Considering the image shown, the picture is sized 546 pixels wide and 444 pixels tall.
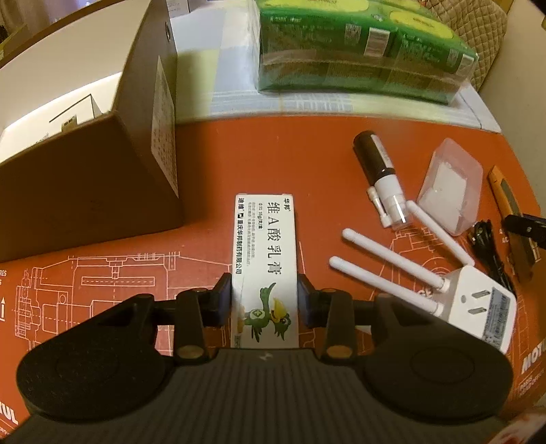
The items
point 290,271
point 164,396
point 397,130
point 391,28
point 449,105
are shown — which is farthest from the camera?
point 449,105

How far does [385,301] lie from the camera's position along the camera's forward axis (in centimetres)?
8.6

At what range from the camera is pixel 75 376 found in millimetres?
40

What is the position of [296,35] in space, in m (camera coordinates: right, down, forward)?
(0.027, -0.160, 0.182)

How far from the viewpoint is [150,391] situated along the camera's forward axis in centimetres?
4.3

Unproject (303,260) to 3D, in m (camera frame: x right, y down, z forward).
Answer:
(0.027, 0.032, 0.180)

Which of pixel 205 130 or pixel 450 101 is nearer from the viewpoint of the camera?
pixel 205 130

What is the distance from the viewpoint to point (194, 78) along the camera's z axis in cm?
25.9

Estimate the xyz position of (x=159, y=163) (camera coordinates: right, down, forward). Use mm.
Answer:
(-64, -32, 142)

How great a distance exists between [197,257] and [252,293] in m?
0.061

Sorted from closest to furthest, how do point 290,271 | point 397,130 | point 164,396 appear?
1. point 164,396
2. point 290,271
3. point 397,130

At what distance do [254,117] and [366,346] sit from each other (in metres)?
0.221

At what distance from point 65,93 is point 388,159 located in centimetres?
42.3

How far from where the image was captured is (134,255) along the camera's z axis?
0.177m

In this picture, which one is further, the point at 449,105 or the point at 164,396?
the point at 449,105

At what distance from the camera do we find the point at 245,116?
237 millimetres

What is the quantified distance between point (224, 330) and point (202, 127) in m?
0.181

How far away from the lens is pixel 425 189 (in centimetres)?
20.7

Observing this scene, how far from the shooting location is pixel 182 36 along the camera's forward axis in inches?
12.11

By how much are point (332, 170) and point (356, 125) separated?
68 millimetres

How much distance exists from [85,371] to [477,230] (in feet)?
0.895

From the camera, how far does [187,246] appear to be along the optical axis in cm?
18.2

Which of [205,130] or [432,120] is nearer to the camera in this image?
[205,130]
